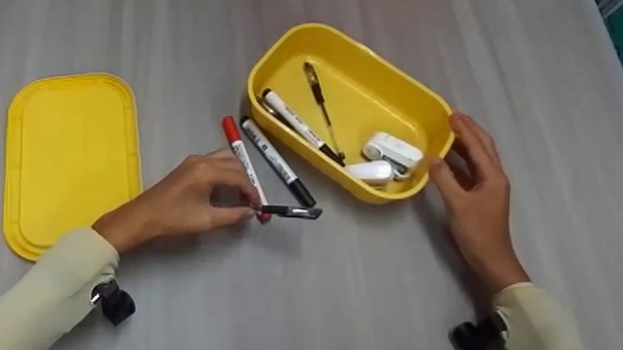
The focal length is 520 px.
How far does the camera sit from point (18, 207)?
587 mm

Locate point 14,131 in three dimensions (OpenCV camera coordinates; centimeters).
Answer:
(-38.3, -5.2, 61.6)

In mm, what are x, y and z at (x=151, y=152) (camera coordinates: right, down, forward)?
(-205, -27, 648)

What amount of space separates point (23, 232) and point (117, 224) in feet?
0.517

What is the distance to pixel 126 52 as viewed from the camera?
69.5 cm

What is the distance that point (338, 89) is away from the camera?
2.389 ft

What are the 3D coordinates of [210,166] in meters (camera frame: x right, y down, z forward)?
(-0.105, -0.008, 0.540)

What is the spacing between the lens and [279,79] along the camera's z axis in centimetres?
72.3

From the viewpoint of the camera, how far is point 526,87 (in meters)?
0.797

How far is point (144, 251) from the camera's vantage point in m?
0.613

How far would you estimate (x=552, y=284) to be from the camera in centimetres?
70.8

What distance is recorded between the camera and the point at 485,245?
2.041 feet

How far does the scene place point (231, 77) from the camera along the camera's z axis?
0.715 m
